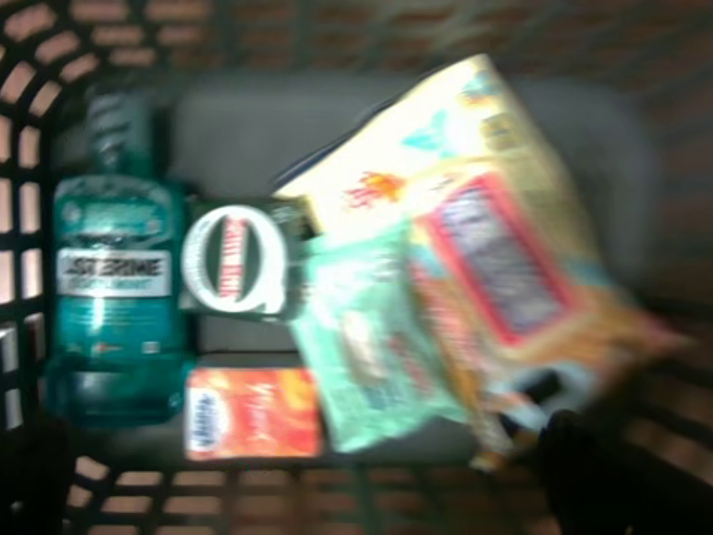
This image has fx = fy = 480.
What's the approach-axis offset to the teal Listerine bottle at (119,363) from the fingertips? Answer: 5.4 in.
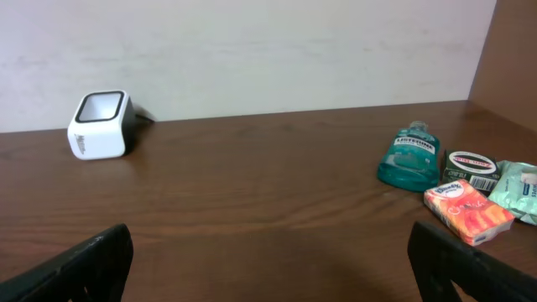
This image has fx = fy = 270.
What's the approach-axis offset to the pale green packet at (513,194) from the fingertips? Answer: 7.7 in.
